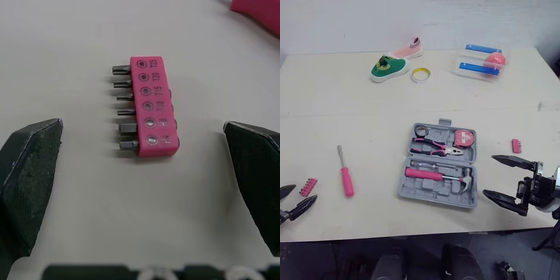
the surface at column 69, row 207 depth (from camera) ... 0.09 metres
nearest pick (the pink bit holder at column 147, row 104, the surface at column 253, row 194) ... The surface at column 253, row 194
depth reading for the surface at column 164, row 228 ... 0.09 metres
